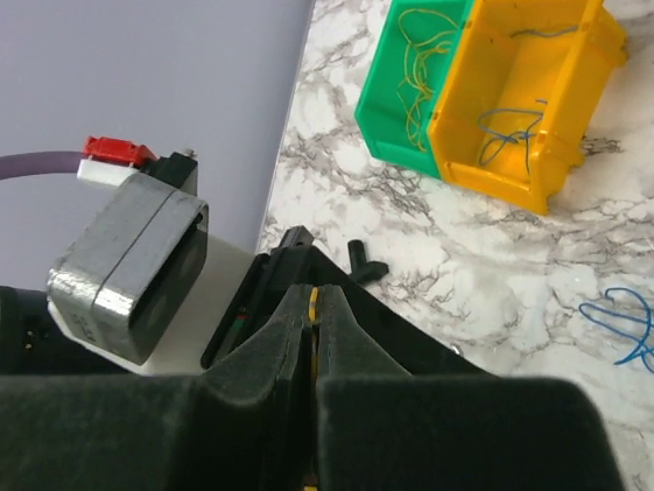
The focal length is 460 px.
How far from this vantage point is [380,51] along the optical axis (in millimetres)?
512

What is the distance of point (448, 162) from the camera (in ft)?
1.502

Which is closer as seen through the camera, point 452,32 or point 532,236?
point 532,236

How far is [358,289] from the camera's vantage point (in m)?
0.171

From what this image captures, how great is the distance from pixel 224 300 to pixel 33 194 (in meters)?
0.627

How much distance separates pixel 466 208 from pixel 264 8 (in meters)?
0.556

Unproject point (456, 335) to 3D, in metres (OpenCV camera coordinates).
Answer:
(0.136, 0.094, 0.481)

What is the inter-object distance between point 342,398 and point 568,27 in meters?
0.479

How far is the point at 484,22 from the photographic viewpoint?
419 mm

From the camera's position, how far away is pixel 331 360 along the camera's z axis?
0.084 m

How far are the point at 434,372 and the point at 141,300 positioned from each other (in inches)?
4.11

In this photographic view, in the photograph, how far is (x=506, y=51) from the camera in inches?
17.71

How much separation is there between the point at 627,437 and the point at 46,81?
0.790 metres

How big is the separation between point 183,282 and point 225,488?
4.09 inches

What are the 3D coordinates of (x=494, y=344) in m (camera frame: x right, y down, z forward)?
(0.165, 0.097, 0.446)

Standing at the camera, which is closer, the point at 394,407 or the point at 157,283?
the point at 394,407

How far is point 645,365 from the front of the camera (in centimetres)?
34.7

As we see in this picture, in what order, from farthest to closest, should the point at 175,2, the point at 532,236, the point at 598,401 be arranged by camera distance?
the point at 175,2 > the point at 532,236 > the point at 598,401

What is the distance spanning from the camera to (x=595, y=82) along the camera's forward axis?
1.228 ft

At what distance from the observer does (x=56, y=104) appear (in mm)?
653

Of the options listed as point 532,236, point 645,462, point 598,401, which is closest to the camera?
point 645,462

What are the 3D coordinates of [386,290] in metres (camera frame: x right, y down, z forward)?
(0.074, 0.056, 0.568)

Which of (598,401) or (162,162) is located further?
(598,401)
